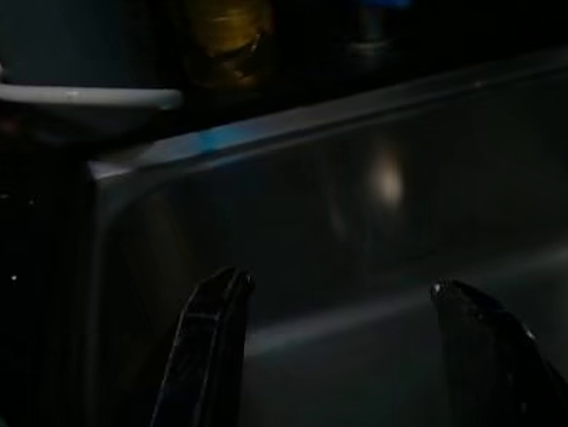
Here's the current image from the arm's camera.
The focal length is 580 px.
distance from the spot at [143, 17] to the basin at [443, 222] is roughly 12 inches
distance from the spot at [455, 136] to the spot at [293, 324] is roughly 9 inches
distance from the spot at [528, 294] to the spot at [291, 152] is roughly 10 inches
distance from the spot at [250, 220] to the spot at [347, 169] is roughly 4 inches
The range from the camera to the basin at [443, 222] is 20 inches.
Looking through the camera, the spot at [293, 324] is about 20 inches away.
